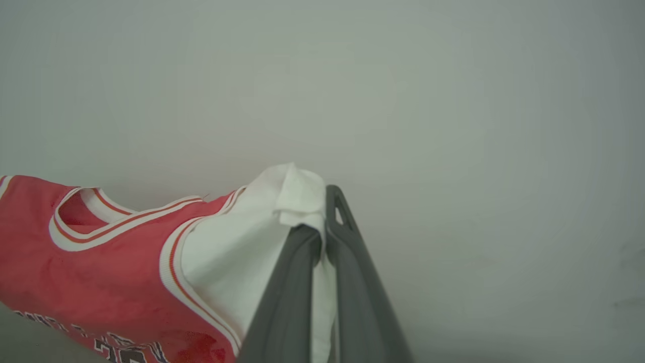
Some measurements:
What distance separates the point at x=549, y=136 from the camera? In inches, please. Around 9.7in.
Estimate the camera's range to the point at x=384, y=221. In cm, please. Around 31.6cm.
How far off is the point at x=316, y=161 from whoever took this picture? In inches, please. Around 11.6in.
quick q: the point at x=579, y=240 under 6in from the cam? No.
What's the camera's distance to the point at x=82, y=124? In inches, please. Around 12.6in.
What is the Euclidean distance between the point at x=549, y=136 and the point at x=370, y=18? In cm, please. Around 22.0cm.
